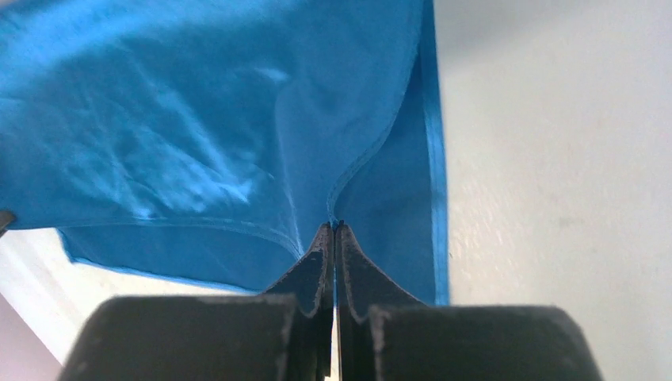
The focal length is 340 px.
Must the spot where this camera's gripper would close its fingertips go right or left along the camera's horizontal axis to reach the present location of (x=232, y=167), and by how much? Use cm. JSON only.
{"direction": "left", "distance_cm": 8.0}

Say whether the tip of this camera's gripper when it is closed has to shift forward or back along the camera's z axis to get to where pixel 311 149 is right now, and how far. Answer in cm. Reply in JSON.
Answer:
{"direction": "forward", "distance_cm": 6.9}

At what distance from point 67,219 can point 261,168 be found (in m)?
0.27

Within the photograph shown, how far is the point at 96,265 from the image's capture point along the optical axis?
0.41 meters

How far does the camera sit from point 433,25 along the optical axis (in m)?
0.17

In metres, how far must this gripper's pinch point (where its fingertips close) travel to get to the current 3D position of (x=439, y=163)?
0.08

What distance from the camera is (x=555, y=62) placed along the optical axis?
0.500 ft

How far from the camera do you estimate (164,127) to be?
0.27 m

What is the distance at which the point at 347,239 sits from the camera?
0.395 feet

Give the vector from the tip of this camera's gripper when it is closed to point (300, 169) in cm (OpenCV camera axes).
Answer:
(-2.4, -3.1, 7.9)

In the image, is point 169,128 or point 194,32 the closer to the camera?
point 194,32

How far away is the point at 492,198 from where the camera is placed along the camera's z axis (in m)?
0.19

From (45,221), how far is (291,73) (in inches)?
13.90

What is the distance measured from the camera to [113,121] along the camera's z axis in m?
0.29

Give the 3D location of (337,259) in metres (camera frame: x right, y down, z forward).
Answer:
(-0.001, 0.021, 0.102)

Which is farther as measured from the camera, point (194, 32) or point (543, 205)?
point (194, 32)

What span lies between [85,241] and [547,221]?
468mm

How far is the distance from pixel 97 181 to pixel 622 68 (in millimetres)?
407

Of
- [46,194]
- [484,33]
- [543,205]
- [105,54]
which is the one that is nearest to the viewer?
[484,33]

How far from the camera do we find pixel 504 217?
192mm

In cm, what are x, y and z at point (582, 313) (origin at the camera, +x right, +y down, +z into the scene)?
(14.2, 7.2, 19.8)

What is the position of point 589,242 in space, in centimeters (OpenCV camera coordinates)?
(13.3, 2.7, 17.9)

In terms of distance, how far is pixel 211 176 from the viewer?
27.4 cm

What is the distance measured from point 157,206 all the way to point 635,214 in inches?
13.71

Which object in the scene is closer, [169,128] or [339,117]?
[339,117]

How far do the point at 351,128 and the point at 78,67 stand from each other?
240mm

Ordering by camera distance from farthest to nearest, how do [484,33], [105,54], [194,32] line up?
1. [105,54]
2. [194,32]
3. [484,33]
